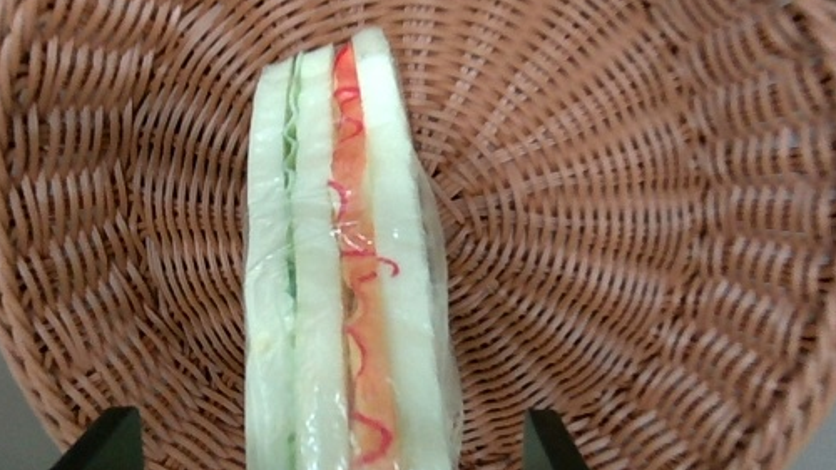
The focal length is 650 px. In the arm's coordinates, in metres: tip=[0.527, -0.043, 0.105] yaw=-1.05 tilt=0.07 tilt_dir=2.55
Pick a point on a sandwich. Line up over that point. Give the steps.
Sandwich: at (350, 305)
Going straight down, the gripper lands at: (337, 418)
Offset right in the picture ≈ 0.003 m
Offset up in the picture ≈ 0.027 m
Picture right, in the arm's axes = (cos(yaw), sin(yaw)) = (cos(-1.05), sin(-1.05)) = (0.498, -0.867)
Picture up, in the arm's axes = (-sin(yaw), cos(yaw)) = (0.867, 0.498)
Move = offset right · picture right + offset up · picture up = 0.003 · (0.498, -0.867) + 0.027 · (0.867, 0.498) = (0.025, 0.011) m
Target = tip + move = (0.527, -0.043) + (0.025, 0.011) = (0.552, -0.032) m
Length of the move = √(0.025² + 0.011²) = 0.027 m
Lined up before the move (within 0.02 m)? 0.027 ≥ 0.02, so no
